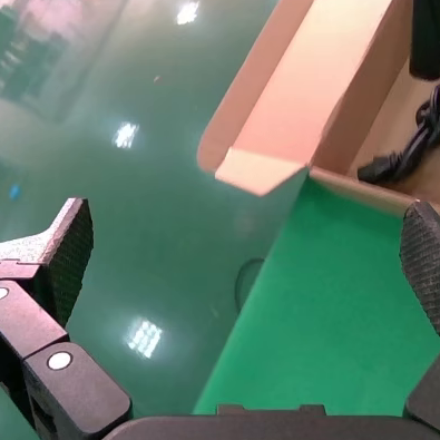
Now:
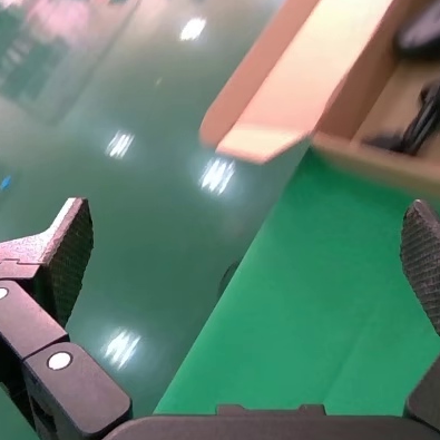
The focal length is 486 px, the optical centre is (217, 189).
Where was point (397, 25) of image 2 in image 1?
[392, 35]
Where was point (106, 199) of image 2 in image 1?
[112, 199]
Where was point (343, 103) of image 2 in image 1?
[340, 126]
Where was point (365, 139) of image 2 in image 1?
[363, 166]
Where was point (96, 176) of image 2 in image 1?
[103, 174]
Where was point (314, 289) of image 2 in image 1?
[324, 325]
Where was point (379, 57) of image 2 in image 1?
[374, 74]
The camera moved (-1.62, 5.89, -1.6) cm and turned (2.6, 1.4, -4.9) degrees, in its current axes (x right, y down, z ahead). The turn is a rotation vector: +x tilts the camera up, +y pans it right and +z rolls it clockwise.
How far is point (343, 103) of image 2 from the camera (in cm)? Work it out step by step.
In image 1: (340, 126)
Lens distortion: small
Corrected for the turn = (340, 126) rotated by (-2.6, -1.4, 4.9) degrees = (331, 159)
Disparity in y = 159 − 103 = 56 px
Pixels from centre = 159 − 189 = -30 px
Depth = (focal length × move down − pixels from centre × move ahead) ÷ disparity = (486 × 5.89 − (-30) × (-1.6)) ÷ 56 = (2862.54 − 48) ÷ 56 = 2814.54 ÷ 56 = 50.3 cm
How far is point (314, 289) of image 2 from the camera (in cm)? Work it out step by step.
In image 1: (324, 325)
Lens distortion: small
Corrected for the turn = (324, 325) rotated by (-2.6, -1.4, 4.9) degrees = (300, 357)
Disparity in y = 357 − 289 = 68 px
Pixels from centre = 357 − 189 = 168 px
Depth = (focal length × move down − pixels from centre × move ahead) ÷ disparity = (486 × 5.89 − 168 × (-1.6)) ÷ 68 = (2862.54 − (-268.8)) ÷ 68 = 3131.34 ÷ 68 = 46.0 cm
